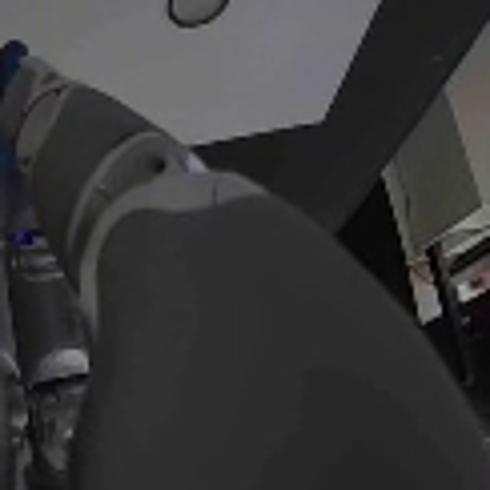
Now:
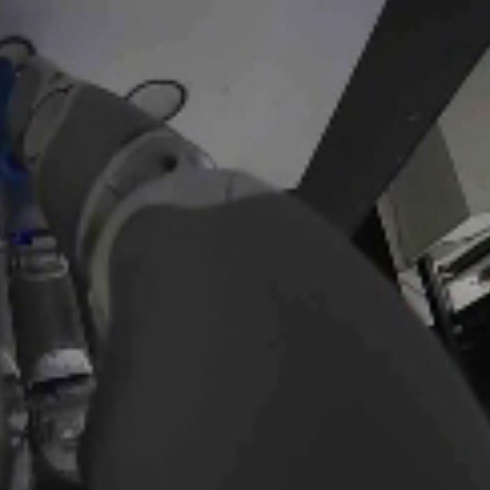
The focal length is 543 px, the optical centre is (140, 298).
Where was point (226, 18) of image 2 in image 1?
out of view
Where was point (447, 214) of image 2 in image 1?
[458, 202]
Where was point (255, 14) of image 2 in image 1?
out of view
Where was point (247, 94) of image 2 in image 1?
[284, 6]
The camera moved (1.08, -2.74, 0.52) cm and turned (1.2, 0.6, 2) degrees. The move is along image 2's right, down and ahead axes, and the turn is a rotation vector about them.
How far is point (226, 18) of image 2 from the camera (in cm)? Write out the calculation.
Same point in image 1: out of view, so can't triangulate
Depth by eye: about 14.5 cm
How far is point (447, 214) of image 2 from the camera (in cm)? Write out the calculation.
Same point in image 1: (458, 202)
Lens distortion: too large to triangulate
Depth by eye: about 134.7 cm
